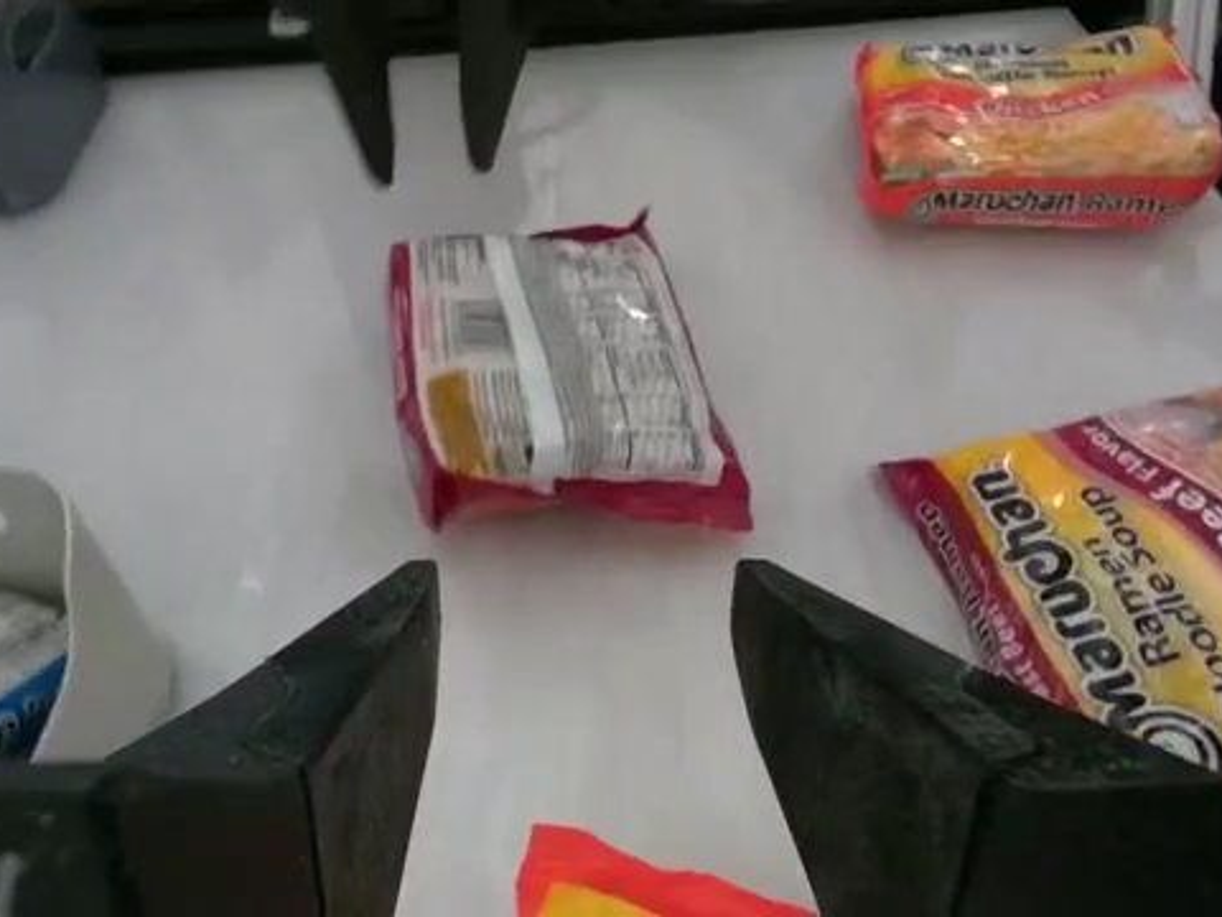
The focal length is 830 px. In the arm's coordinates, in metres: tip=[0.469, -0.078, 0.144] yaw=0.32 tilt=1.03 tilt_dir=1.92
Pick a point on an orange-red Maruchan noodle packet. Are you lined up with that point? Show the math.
Orange-red Maruchan noodle packet: pixel (653, 877)
Spot straight below the gripper: (588, 843)
Gap right in the image ≈ 0.014 m
Gap up in the image ≈ -0.008 m
Image right, in the arm's axes = (cos(yaw), sin(yaw)) = (cos(0.32), sin(0.32)) = (0.949, 0.315)
Image up, in the arm's axes = (-sin(yaw), cos(yaw)) = (-0.315, 0.949)
Move = gap right · image right + gap up · image up = 0.014 · (0.949, 0.315) + (-0.008) · (-0.315, 0.949) = (0.016, -0.003) m
New position = tip + move = (0.469, -0.078) + (0.016, -0.003) = (0.485, -0.081) m
Distance to move = √(0.016² + (-0.003)²) = 0.016 m
Lined up (within 0.02 m)? 0.016 < 0.02, so yes
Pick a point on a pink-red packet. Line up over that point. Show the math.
Pink-red packet: pixel (558, 370)
Spot straight below the gripper: (588, 843)
Gap right in the image ≈ -0.002 m
Gap up in the image ≈ 0.138 m
Image right, in the arm's axes = (cos(yaw), sin(yaw)) = (cos(0.32), sin(0.32)) = (0.949, 0.315)
Image up, in the arm's axes = (-sin(yaw), cos(yaw)) = (-0.315, 0.949)
Move = gap right · image right + gap up · image up = -0.002 · (0.949, 0.315) + 0.138 · (-0.315, 0.949) = (-0.045, 0.130) m
New position = tip + move = (0.469, -0.078) + (-0.045, 0.130) = (0.424, 0.052) m
Distance to move = √((-0.045)² + 0.130²) = 0.138 m
Lined up before moving (within 0.02 m)? 0.138 ≥ 0.02, so no
